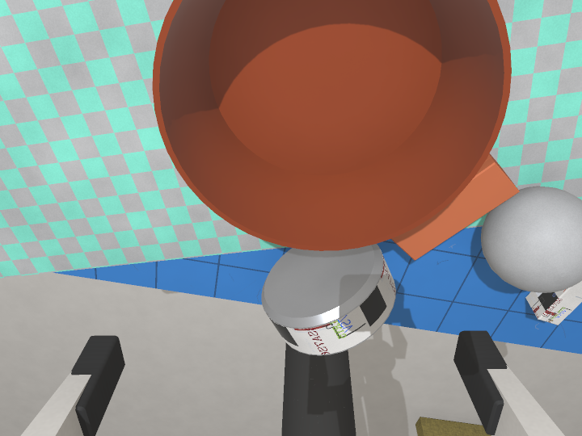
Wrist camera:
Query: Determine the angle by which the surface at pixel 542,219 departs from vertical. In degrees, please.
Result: 27 deg
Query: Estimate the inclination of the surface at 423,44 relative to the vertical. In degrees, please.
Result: 90 deg
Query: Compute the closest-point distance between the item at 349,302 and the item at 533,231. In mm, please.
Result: 60 mm
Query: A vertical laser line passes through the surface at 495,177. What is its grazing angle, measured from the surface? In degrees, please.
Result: 90 deg
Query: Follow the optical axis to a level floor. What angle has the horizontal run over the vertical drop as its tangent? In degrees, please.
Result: 34 deg
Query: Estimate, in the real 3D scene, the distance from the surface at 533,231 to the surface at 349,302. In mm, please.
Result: 112 mm
